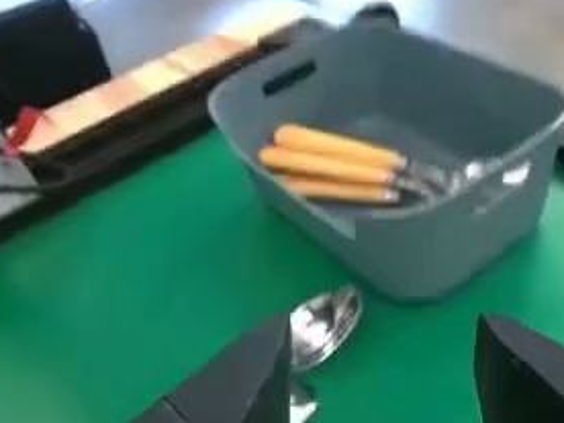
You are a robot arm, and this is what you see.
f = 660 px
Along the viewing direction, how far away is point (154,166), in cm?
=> Approximately 54.7 centimeters.
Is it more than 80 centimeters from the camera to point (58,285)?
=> no
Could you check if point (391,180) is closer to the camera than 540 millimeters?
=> yes
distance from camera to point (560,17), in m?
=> 2.305 meters from the camera.
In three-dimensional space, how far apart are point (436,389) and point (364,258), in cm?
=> Around 7.6 centimeters, point to point.
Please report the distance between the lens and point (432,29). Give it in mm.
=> 2463 millimeters or so.
